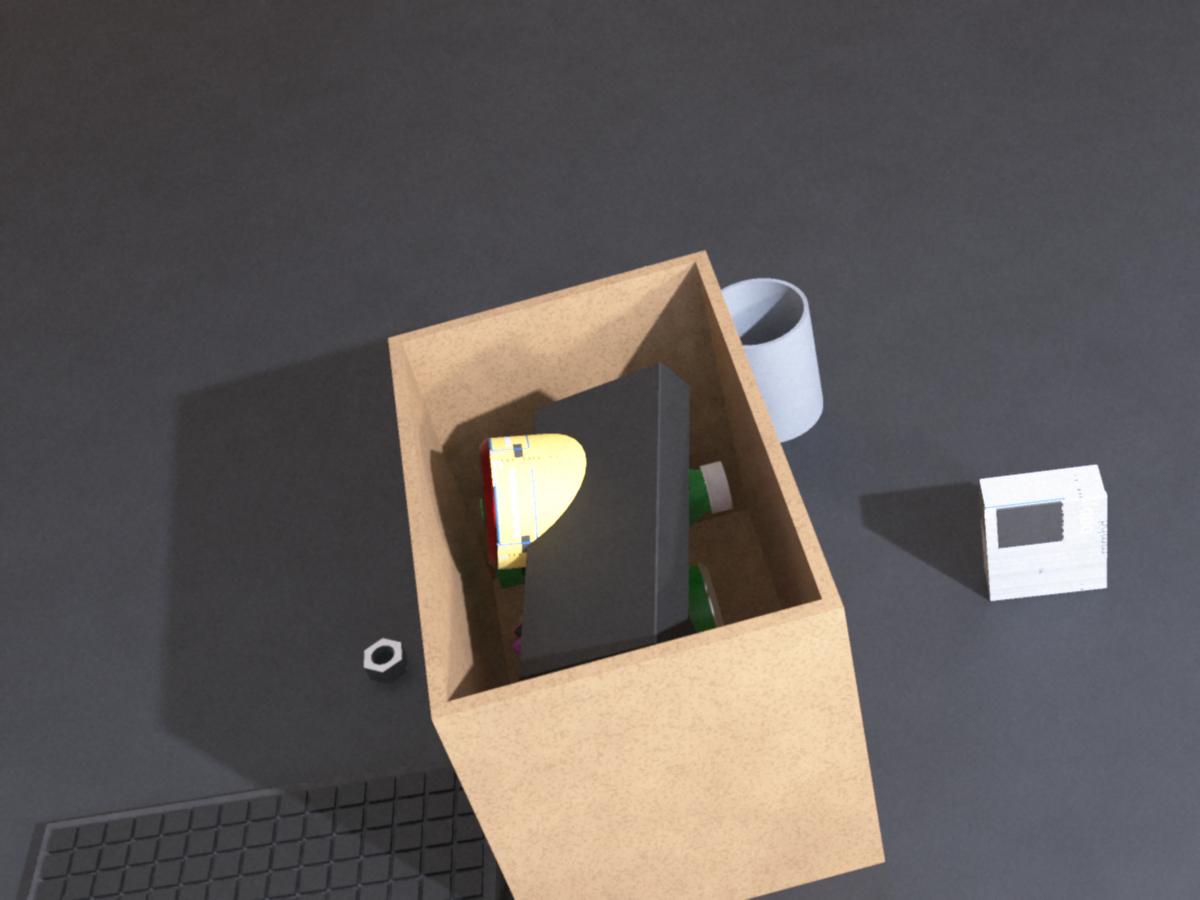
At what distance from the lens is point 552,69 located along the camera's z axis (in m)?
1.61

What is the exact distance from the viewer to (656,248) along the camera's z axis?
53.44 inches

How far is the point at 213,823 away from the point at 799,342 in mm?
500

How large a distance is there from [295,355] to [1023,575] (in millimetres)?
653

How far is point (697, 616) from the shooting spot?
972 mm

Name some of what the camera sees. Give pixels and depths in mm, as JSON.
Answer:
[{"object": "nut", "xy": [382, 654], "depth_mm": 1080}]

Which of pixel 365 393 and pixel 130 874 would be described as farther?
pixel 365 393

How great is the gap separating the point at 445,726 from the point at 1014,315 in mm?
632

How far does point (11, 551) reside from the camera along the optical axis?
1248 millimetres

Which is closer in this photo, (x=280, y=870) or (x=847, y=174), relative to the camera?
(x=280, y=870)

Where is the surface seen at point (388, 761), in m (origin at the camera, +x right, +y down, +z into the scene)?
(-0.135, 0.199, 1.020)

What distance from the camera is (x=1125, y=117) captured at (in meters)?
1.35

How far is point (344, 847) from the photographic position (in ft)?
3.15

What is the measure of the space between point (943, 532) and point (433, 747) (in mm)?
362

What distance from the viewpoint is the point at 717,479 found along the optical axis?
3.180 feet

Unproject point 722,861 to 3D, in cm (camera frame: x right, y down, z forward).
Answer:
(6.6, 22.3, 86.8)

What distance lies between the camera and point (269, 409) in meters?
1.31

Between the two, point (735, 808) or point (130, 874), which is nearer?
point (735, 808)
